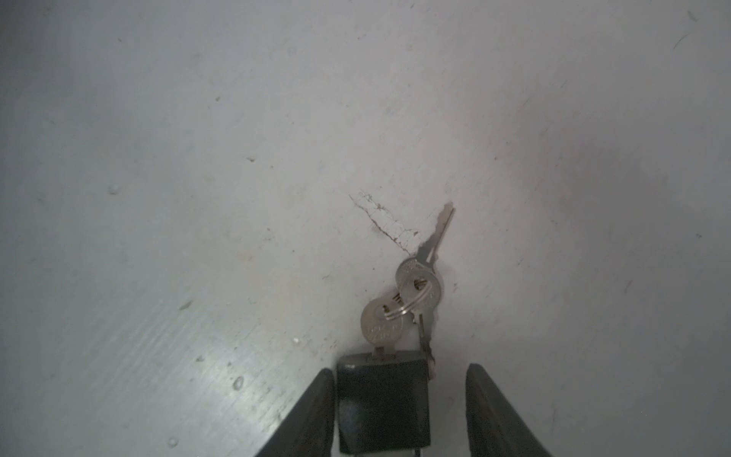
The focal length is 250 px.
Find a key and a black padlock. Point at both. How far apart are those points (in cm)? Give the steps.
Key: at (425, 258), depth ≈ 10.4 cm
Black padlock: at (382, 381), depth ≈ 8.8 cm
Difference in the image plane ≈ 4.3 cm
Depth difference = 10.4 - 8.8 = 1.6 cm
Distance = sqrt(difference in the image plane^2 + depth difference^2) = sqrt(4.3^2 + 1.6^2) = 4.6 cm
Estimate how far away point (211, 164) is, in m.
0.104
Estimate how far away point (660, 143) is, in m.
0.116
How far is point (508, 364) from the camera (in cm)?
10.1
